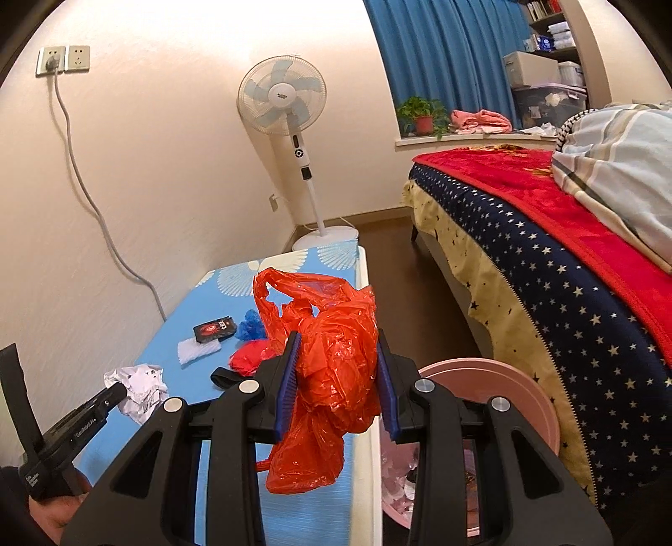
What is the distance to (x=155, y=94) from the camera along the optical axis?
18.04 inches

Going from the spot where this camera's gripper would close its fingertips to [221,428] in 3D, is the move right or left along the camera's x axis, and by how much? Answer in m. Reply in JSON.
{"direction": "left", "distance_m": 0.032}

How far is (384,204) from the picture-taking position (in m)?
1.59

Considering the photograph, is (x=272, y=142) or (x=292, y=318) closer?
(x=292, y=318)

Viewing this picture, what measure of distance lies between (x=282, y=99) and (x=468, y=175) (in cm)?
92.0

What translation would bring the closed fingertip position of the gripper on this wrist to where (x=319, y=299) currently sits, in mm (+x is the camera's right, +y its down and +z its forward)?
(-11, -23, 25)

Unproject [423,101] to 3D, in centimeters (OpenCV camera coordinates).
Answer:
(59.5, -118.3, 139.1)

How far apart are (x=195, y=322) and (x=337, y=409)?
50.6 centimetres

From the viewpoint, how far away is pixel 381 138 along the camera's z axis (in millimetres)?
1371

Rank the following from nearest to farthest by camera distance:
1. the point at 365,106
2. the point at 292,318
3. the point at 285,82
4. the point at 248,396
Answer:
the point at 248,396 → the point at 292,318 → the point at 285,82 → the point at 365,106

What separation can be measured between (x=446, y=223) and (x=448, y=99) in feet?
5.82

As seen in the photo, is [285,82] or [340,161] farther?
[340,161]

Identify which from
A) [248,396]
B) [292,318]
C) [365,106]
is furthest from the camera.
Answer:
[365,106]

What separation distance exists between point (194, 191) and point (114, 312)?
0.46 m

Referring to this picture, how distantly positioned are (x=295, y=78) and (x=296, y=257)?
944 millimetres

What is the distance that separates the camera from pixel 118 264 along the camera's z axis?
15.52 inches

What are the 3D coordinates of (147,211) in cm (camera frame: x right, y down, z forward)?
(-45.4, -15.7, 48.8)

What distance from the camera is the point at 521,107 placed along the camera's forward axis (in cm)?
147.0

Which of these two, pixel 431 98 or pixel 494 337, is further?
pixel 431 98

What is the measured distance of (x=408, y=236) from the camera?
1.40 m

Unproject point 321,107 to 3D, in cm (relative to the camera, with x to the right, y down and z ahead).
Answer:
(-6.9, -83.2, 107.9)

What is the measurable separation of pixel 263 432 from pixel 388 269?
1163 millimetres

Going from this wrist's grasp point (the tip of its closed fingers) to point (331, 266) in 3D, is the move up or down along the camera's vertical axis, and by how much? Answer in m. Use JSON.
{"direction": "up", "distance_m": 0.058}

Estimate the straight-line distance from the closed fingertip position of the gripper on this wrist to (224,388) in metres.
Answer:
0.28

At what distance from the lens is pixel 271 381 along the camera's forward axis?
0.08 m

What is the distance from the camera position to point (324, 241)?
4.700 feet

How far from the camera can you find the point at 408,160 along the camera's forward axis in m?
1.44
